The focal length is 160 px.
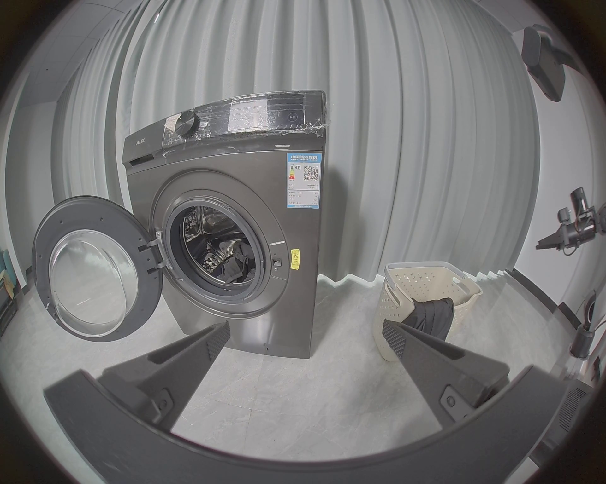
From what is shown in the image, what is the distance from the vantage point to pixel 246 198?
34.1 cm

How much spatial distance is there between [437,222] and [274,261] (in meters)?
1.043

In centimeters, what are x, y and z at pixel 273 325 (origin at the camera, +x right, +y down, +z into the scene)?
(-9.7, 27.5, 48.8)

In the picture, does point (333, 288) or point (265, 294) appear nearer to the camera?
point (265, 294)

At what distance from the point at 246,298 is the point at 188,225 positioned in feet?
1.481

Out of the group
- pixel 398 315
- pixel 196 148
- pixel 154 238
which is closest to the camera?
pixel 196 148

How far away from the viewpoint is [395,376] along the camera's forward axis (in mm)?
476

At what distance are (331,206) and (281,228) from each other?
610 mm

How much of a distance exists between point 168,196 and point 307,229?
1.256 feet

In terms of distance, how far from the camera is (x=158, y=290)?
1.356 feet

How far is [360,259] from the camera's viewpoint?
41.08 inches

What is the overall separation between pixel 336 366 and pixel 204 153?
815mm

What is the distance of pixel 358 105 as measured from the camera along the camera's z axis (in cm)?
63.7

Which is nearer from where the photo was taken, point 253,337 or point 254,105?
point 254,105

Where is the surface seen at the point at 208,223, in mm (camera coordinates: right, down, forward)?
(-447, -84, 708)

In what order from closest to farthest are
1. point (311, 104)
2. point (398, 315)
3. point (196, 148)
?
point (311, 104) → point (196, 148) → point (398, 315)

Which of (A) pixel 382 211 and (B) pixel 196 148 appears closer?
(B) pixel 196 148

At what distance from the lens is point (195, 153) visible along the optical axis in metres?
0.296

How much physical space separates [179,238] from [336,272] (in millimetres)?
861

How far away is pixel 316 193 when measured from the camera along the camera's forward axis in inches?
12.56

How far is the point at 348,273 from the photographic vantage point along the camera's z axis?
1.111 m

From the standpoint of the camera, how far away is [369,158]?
819 mm

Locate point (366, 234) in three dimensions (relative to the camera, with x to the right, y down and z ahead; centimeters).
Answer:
(39.1, -3.7, 97.2)
